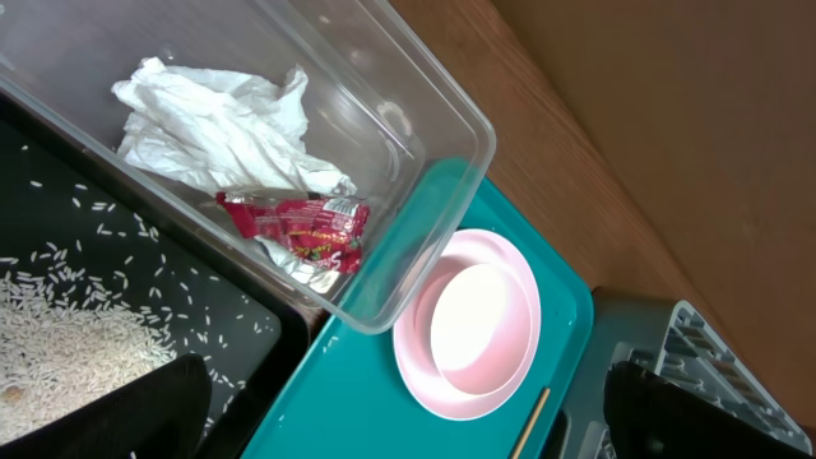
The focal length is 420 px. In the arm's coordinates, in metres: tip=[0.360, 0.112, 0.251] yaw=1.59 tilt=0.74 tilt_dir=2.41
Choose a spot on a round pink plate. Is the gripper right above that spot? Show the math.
Round pink plate: at (477, 246)
Spot straight below the gripper: (229, 289)
Error right in the picture ≈ 0.233 m
Error up in the picture ≈ 0.038 m
Picture right, in the arm's axes = (cos(yaw), sin(yaw)) = (cos(1.59), sin(1.59)) = (-0.019, 1.000)
Picture up, in the arm's axes = (-sin(yaw), cos(yaw)) = (-1.000, -0.019)
Move = error right × picture right + error up × picture up = 0.233 × (-0.019, 1.000) + 0.038 × (-1.000, -0.019) = (-0.042, 0.232) m
Goal = tip + move = (0.360, 0.112) + (-0.042, 0.232) = (0.318, 0.344) m
Distance to move = √((-0.042)² + 0.232²) = 0.236 m
Lined up (within 0.02 m)? 0.236 ≥ 0.02, so no
